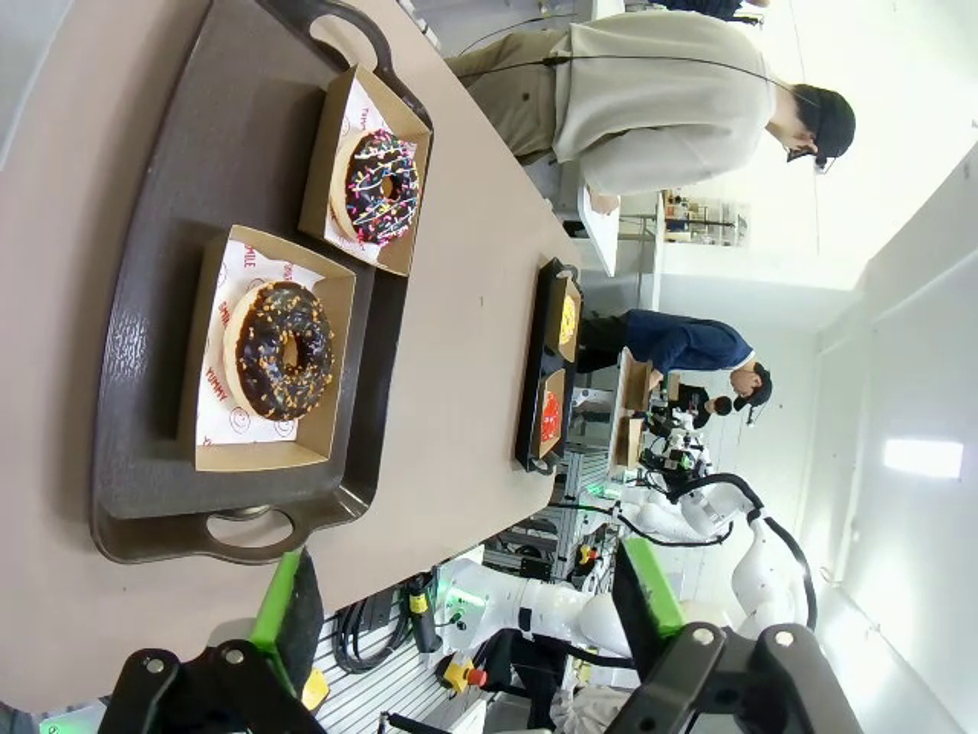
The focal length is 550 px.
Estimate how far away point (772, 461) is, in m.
4.22
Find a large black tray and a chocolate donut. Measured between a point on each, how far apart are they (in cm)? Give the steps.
Large black tray: at (229, 164), depth ≈ 32.2 cm
Chocolate donut: at (277, 337), depth ≈ 33.5 cm
Gap in the image plane ≈ 12.1 cm
Depth gap = 33.5 - 32.2 = 1.3 cm
Distance = √(gap in the image plane² + depth gap²) = √(12.1² + 1.3²) = 12.2 cm
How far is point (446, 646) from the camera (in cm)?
110.7
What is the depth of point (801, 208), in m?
4.02
